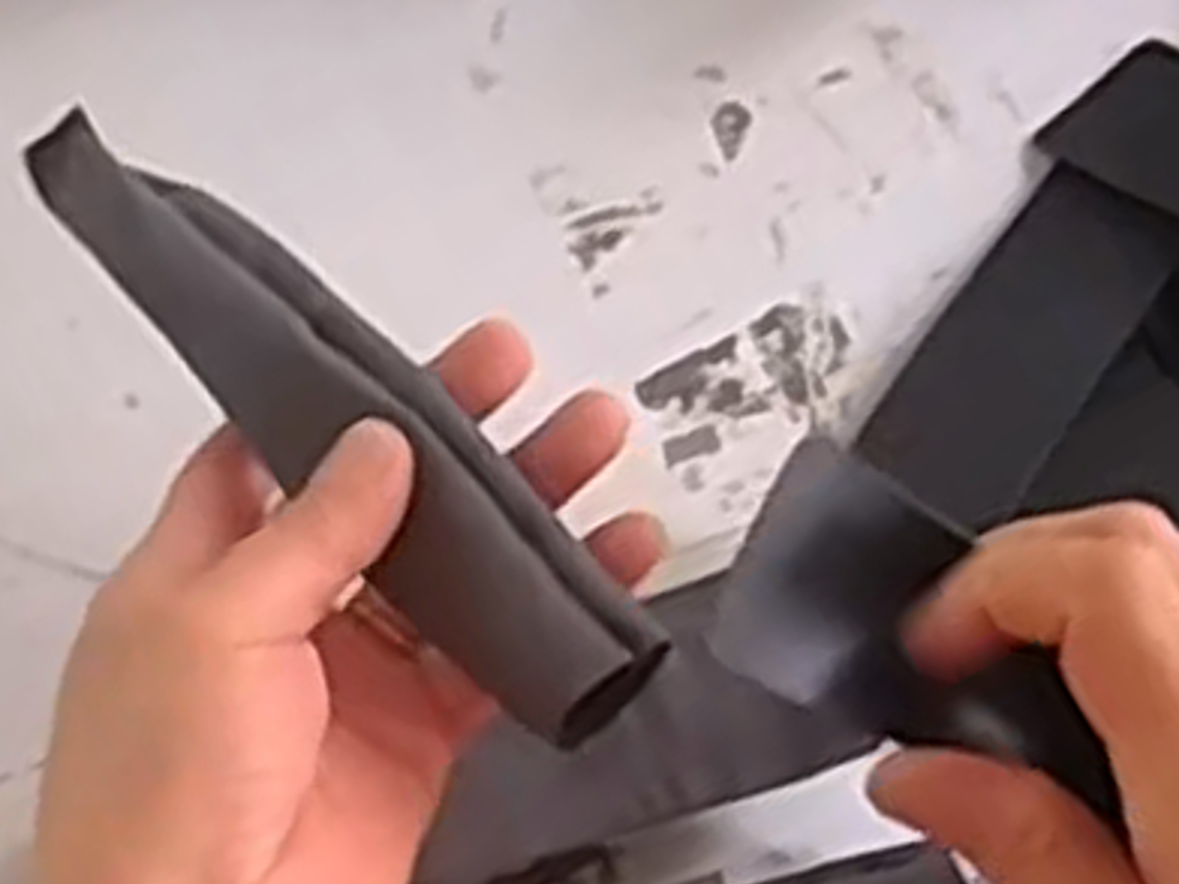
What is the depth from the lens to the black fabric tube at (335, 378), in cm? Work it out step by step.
Edge pixels: (73, 112), (612, 720)
Real span parallel to the image plane ≈ 16.4 cm
Span in the image = √((612 - 73)² + (720 - 112)²) = 813 px
Focal length ≈ 2120 px
Depth = focal length · real span / span in the image = 2120 · 16.4 / 813 = 42.8 cm
